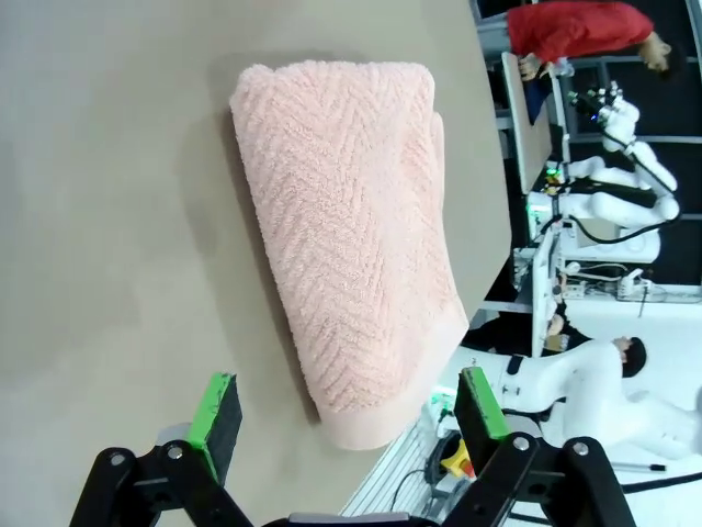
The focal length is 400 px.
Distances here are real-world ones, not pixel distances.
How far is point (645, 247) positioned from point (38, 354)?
13.887 feet

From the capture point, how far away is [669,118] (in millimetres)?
3010

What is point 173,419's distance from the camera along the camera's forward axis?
0.202 meters

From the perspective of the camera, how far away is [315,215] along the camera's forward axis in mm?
219

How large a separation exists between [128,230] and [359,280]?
0.135 meters

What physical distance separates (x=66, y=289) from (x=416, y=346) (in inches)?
9.42

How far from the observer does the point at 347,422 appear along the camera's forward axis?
26.6 centimetres

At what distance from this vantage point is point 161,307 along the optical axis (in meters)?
0.198

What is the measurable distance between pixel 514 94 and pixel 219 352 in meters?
1.596

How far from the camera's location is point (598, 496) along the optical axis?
0.072 metres

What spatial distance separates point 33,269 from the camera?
139 millimetres

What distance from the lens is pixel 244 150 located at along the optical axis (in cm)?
21.7

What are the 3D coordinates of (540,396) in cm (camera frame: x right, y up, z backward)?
(37.4, -25.1, -69.6)

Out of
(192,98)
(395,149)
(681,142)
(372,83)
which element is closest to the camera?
(192,98)

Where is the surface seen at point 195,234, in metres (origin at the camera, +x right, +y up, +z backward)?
(-0.088, 0.020, -0.215)

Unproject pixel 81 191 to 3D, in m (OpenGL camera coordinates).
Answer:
(-0.129, 0.037, -0.158)

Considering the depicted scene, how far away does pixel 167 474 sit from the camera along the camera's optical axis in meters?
0.088

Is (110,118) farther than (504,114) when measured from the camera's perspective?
No

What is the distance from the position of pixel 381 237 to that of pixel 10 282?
21.5cm

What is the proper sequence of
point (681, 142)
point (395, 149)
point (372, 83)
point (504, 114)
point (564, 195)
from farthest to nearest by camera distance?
point (681, 142) → point (564, 195) → point (504, 114) → point (395, 149) → point (372, 83)

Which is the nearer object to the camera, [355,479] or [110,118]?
[110,118]

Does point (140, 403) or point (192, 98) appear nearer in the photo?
point (140, 403)

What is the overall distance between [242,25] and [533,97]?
202.6 centimetres
